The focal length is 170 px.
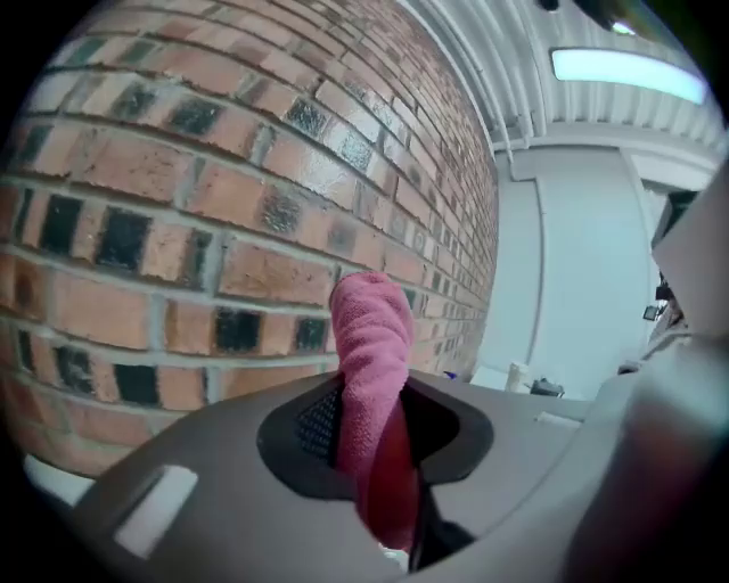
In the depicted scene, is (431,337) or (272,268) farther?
(431,337)

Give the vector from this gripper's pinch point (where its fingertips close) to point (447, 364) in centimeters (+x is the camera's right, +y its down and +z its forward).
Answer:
(30.9, 24.5, 49.5)

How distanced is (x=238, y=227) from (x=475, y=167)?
3.023ft

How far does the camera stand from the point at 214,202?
0.107 meters

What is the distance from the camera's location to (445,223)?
404mm

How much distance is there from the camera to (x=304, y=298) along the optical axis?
18.1cm

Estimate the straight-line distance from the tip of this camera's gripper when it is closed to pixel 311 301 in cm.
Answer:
11.0

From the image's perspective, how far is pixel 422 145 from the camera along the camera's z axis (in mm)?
296

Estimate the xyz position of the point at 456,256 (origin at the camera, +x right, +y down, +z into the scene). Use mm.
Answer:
(274, -98, 484)

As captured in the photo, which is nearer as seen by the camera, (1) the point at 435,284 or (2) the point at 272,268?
(2) the point at 272,268

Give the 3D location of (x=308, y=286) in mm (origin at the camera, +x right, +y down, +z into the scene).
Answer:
(-63, -3, 181)

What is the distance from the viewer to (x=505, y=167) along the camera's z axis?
3.699 feet

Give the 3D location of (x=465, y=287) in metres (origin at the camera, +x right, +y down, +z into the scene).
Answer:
(0.374, -0.006, 0.596)

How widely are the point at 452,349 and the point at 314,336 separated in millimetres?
607

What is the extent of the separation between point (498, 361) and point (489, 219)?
1011 millimetres

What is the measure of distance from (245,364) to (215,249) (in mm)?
112

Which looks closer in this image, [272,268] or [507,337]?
[272,268]

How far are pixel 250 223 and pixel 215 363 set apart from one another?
13.4 cm

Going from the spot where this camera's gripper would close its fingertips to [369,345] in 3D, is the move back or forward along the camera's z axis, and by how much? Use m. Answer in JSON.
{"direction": "back", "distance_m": 0.024}

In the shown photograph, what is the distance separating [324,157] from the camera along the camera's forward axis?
0.166m

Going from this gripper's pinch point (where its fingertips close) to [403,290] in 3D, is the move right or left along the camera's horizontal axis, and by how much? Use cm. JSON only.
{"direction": "right", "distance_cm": 6.1}

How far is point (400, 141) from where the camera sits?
0.814 feet

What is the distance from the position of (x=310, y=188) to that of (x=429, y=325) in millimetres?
389

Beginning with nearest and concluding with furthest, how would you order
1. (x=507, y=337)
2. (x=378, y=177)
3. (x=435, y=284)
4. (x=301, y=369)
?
(x=301, y=369) → (x=378, y=177) → (x=435, y=284) → (x=507, y=337)

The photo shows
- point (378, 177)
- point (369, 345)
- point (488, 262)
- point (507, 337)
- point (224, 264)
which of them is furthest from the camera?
point (507, 337)

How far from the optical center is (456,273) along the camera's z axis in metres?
0.501

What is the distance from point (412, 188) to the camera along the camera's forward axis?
0.945 ft
